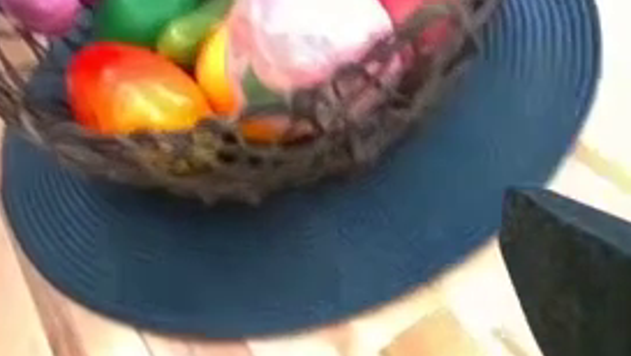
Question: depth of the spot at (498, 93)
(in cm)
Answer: 41.8 centimetres

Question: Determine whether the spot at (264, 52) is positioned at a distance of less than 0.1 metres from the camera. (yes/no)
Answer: No

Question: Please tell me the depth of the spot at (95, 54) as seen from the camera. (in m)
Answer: 0.406 metres

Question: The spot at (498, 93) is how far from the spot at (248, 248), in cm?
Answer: 15.6 centimetres

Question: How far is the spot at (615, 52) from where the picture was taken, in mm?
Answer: 420 millimetres

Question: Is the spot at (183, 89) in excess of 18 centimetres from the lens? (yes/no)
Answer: Yes

